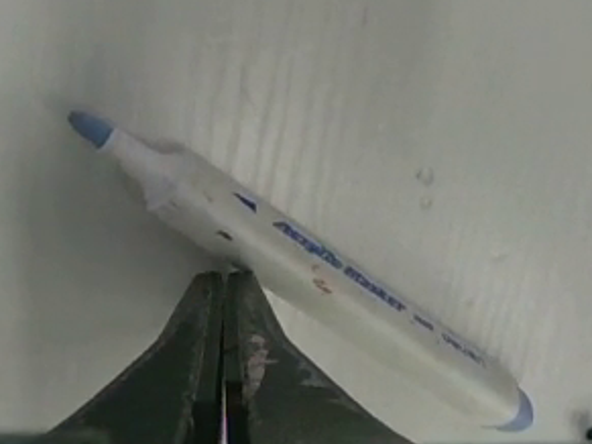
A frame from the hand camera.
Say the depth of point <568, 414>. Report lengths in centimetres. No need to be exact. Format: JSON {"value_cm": 18}
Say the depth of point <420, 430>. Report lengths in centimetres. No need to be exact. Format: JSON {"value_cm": 17}
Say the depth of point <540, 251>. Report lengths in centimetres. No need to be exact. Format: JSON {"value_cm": 17}
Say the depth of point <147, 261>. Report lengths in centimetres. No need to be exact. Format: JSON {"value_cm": 14}
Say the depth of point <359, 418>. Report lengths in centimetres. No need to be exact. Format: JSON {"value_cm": 8}
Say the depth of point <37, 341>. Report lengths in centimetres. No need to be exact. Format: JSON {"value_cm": 14}
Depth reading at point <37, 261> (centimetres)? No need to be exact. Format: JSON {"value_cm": 14}
